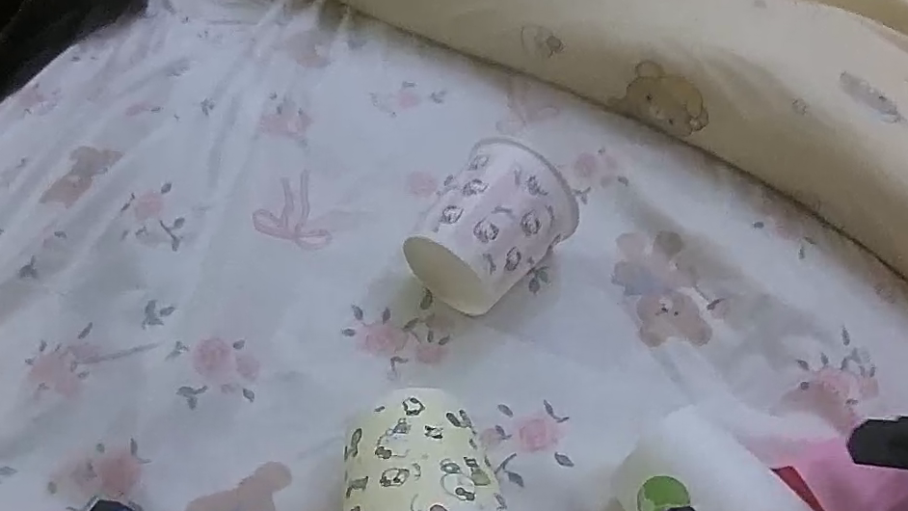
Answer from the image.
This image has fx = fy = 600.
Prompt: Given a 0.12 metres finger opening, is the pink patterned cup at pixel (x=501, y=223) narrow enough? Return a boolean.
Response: true

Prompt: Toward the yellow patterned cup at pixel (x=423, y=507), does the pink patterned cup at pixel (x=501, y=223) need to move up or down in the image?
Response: down

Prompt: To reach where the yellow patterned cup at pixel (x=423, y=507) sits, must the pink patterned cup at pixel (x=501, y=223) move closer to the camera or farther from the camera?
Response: closer

